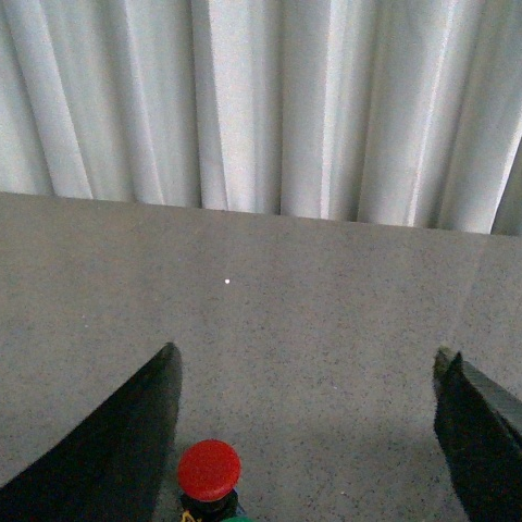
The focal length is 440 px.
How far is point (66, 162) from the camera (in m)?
0.728
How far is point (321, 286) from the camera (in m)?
0.555
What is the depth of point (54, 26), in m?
0.605
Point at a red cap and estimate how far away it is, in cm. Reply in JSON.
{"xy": [211, 464], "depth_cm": 25.8}
